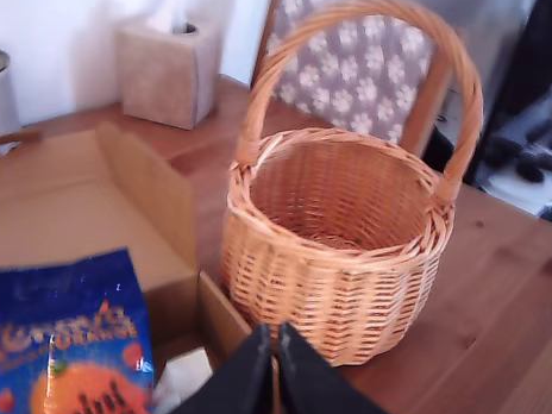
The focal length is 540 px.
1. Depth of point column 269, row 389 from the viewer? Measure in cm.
It's roughly 11.3cm from the lens.
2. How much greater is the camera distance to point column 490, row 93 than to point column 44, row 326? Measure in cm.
My estimate is 83.3cm.
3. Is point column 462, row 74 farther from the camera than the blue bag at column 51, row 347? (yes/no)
Yes
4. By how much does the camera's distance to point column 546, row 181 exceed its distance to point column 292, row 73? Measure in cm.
By about 57.2cm.
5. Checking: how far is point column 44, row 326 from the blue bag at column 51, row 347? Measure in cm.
roughly 1.4cm
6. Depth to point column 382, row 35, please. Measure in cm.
About 75.4cm.
